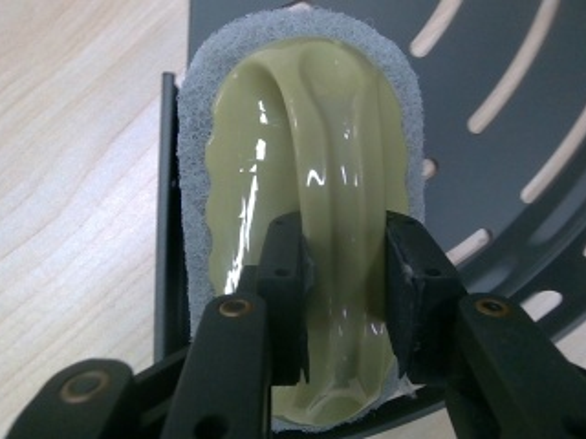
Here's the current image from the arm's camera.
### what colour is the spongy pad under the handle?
It's a blue-grey colour.

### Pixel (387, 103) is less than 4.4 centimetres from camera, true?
No.

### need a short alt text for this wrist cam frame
Gripper closing on a scrub brush handle

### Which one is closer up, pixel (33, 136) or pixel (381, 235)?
Looks like pixel (381, 235).

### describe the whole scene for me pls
Two black gripper fingers are positioned on either side of the raised grip of a green-handled scrubbing pad. The pad rests on a dark grey slotted rack or tray, which sits on a pale wood-grain surface.

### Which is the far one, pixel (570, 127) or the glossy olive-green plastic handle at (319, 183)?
That's pixel (570, 127).

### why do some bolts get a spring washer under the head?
It's meant to keep some tension on the joint and help stop the bolt loosening under vibration.

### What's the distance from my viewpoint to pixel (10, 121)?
Approximately 14.9 centimetres.

